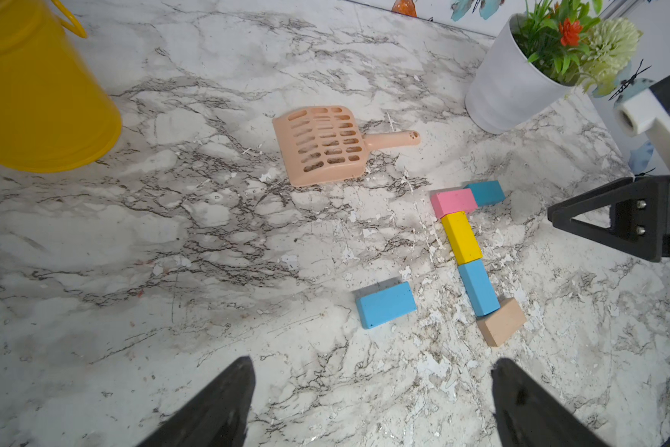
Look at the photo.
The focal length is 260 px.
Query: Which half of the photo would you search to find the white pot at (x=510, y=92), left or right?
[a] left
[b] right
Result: b
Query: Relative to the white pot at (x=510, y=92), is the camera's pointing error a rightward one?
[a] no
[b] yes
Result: a
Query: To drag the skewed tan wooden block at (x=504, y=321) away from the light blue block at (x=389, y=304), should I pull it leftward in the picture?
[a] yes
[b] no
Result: b
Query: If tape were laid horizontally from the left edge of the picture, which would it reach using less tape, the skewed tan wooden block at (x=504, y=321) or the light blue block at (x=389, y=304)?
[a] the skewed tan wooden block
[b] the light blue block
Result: b
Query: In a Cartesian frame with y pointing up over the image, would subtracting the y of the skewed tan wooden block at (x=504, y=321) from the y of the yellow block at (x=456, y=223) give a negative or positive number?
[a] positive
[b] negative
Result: a
